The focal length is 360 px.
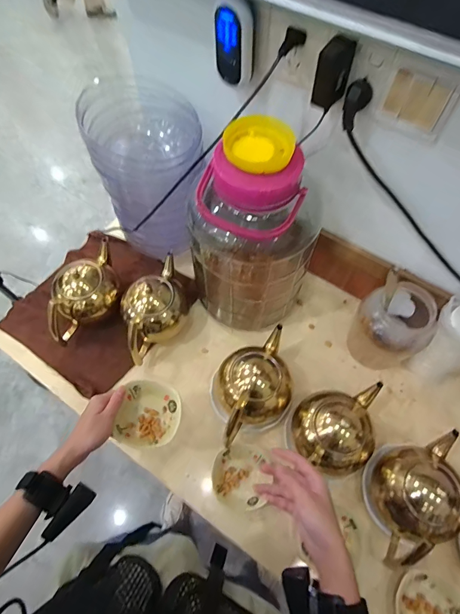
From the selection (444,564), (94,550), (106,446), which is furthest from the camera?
(106,446)

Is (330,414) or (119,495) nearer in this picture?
(330,414)

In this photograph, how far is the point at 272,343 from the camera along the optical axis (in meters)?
0.642

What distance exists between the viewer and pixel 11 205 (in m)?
1.889

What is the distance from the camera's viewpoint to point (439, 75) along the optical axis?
16.00 inches

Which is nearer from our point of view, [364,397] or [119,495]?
[364,397]

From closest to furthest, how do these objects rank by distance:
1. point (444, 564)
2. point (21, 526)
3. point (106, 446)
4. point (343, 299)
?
point (21, 526), point (444, 564), point (343, 299), point (106, 446)

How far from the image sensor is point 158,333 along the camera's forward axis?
70.1cm

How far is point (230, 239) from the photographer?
566 mm

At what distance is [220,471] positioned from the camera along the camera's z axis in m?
0.609

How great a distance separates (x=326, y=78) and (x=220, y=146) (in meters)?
0.156

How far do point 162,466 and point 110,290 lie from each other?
0.341m

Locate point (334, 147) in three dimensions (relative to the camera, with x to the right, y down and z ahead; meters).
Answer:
(0.168, -0.256, 0.582)

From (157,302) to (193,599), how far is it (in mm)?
446

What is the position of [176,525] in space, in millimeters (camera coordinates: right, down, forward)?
(-172, 702, 1162)

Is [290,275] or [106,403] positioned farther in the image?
[290,275]

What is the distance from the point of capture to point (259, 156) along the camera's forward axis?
0.494m

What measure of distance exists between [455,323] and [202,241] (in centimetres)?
42.4

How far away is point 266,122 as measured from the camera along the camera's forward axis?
0.502 metres

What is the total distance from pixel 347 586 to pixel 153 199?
2.021 ft

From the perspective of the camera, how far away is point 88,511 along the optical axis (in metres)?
1.187

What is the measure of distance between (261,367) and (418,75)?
458 mm

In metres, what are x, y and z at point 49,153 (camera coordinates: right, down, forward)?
(-0.983, -0.832, 1.978)
